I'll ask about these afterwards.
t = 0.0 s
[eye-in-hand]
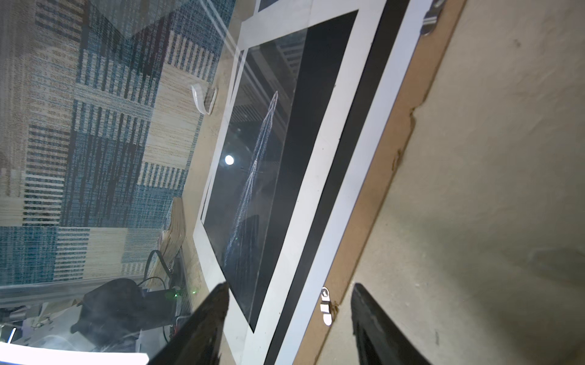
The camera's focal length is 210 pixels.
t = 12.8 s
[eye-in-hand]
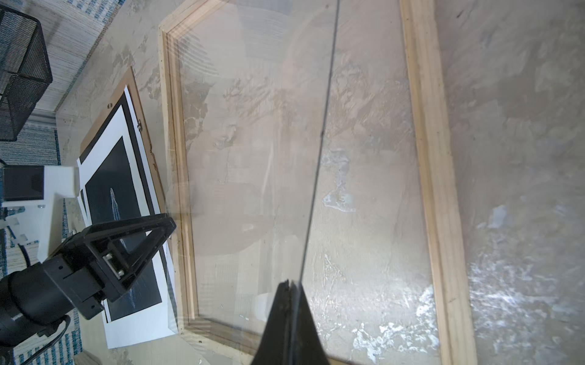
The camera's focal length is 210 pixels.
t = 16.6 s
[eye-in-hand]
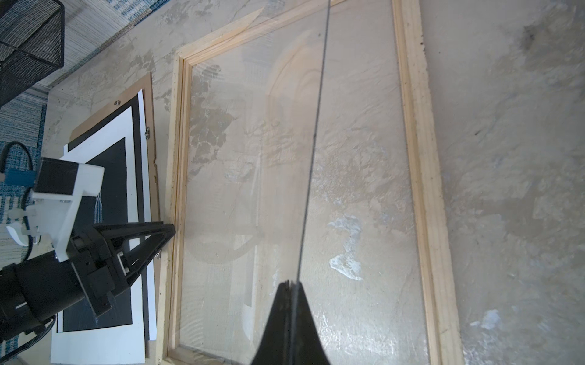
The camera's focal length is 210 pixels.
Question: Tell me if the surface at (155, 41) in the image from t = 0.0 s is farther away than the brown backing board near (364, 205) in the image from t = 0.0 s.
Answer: Yes.

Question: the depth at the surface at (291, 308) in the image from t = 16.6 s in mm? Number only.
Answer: 76

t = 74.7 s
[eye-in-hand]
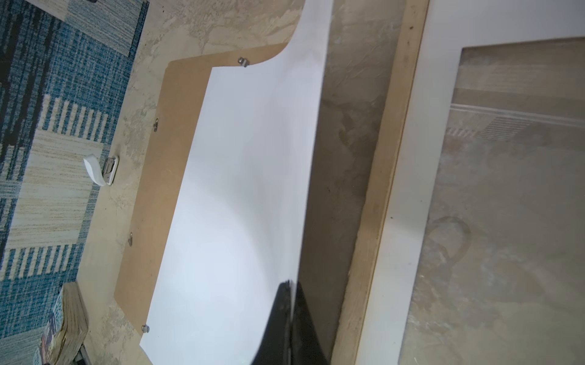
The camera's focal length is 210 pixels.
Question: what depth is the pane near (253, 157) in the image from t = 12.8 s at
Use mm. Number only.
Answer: 248

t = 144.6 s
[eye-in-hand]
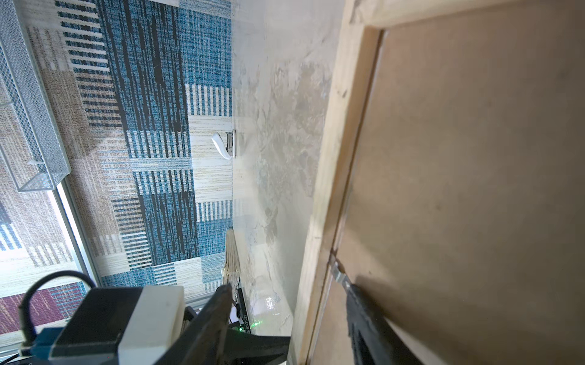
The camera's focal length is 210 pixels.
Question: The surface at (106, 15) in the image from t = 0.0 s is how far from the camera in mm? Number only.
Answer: 425

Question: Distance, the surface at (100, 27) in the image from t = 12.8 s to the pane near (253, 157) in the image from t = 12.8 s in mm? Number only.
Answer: 540

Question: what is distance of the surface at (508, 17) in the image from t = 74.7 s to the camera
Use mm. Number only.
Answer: 135

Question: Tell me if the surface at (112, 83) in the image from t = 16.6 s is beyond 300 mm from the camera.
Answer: Yes.

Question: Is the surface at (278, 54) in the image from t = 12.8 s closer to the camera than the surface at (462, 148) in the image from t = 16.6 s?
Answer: No.

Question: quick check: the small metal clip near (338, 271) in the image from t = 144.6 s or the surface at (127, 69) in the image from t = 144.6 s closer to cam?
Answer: small metal clip near (338, 271) in the image from t = 144.6 s

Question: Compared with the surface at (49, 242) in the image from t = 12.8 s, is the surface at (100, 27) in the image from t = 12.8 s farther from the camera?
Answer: Yes.

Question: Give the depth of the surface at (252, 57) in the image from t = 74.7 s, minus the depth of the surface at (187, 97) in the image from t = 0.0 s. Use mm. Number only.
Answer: -303

